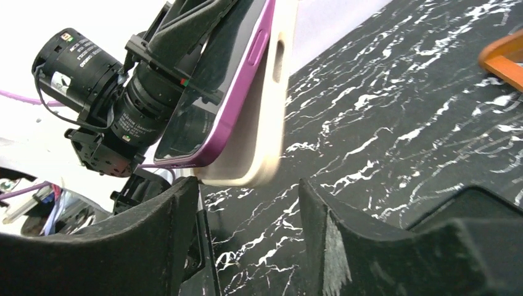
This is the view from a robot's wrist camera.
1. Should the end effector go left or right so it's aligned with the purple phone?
left
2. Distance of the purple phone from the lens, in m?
0.112
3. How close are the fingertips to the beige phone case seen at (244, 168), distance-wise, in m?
0.044
